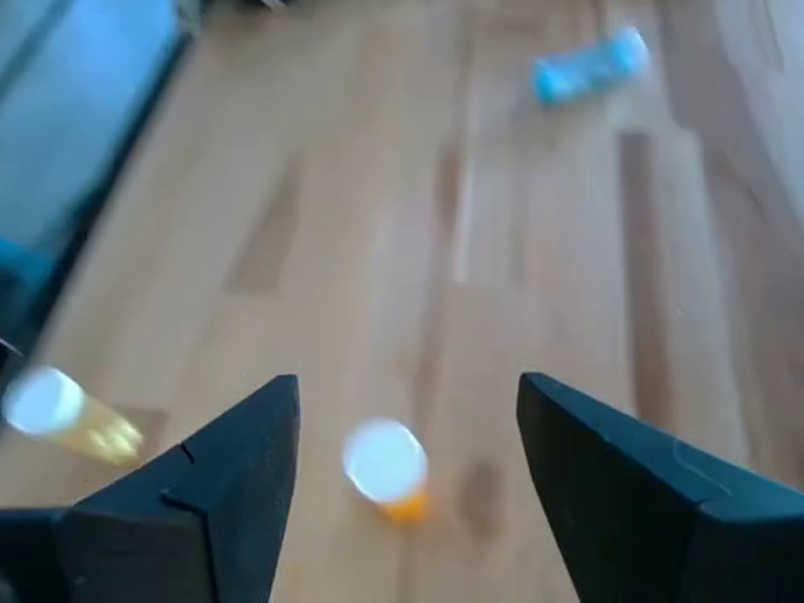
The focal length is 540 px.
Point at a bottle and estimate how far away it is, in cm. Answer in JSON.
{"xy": [386, 464], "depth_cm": 18.5}
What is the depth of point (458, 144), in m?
0.334
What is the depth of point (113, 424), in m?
0.253
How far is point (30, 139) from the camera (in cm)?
160.2
